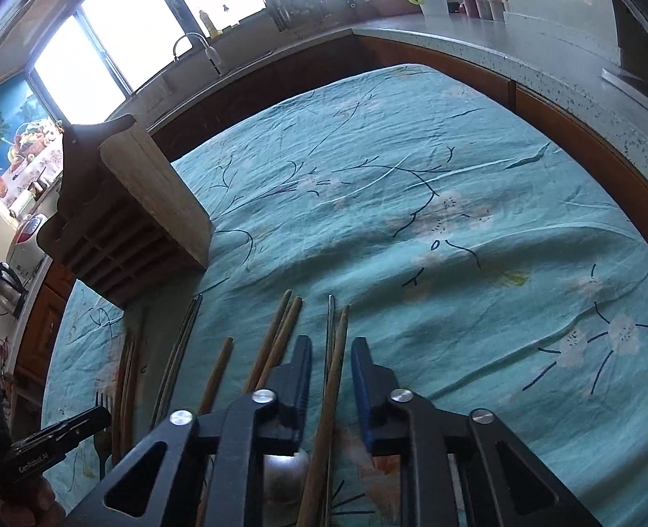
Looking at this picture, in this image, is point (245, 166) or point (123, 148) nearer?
point (123, 148)

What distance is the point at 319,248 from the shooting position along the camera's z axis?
17.8cm

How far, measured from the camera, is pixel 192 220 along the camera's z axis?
0.22m

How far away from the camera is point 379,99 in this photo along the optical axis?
11.88 inches

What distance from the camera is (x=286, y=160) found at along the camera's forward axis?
0.905ft

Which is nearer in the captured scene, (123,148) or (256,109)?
(123,148)

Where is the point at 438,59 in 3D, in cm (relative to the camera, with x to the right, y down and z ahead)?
(19.9, -36.5, 35.0)

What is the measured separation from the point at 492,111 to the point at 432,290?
8.98 inches

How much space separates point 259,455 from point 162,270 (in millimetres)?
203

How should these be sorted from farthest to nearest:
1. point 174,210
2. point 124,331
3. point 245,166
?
point 245,166 > point 124,331 > point 174,210

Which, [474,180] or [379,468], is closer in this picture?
[379,468]

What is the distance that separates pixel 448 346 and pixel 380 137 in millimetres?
201

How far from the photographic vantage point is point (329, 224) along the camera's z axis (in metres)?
0.19

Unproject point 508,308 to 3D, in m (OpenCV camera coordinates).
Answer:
(0.091, 0.021, 0.111)

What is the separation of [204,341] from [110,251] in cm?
12.1

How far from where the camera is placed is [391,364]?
119 mm

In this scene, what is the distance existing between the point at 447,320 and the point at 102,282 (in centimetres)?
29.5

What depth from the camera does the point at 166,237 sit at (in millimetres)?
186

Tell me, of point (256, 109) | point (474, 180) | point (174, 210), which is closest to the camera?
point (474, 180)

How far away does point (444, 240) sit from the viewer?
0.479 ft

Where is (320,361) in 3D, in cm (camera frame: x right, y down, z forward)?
(-0.2, 5.0, 13.4)

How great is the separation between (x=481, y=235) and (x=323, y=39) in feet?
3.64

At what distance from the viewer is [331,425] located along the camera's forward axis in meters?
0.11
